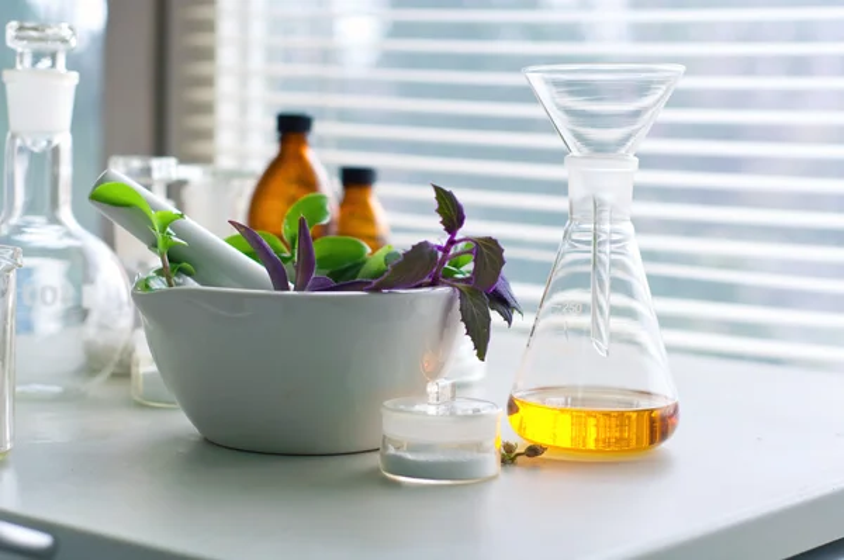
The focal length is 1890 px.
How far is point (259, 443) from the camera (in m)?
0.881
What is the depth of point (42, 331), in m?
0.992
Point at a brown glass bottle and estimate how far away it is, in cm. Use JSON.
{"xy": [289, 177], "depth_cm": 122.1}
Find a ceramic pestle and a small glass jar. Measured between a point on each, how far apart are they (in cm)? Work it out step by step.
Ceramic pestle: pixel (196, 238), depth ≈ 91.3 cm
Small glass jar: pixel (440, 438), depth ≈ 82.9 cm
Gap across the image ≈ 14.8 cm
Depth gap = 91.3 - 82.9 = 8.4 cm
Distance = √(gap across the image² + depth gap²) = √(14.8² + 8.4²) = 17.0 cm
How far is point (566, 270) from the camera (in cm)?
90.1
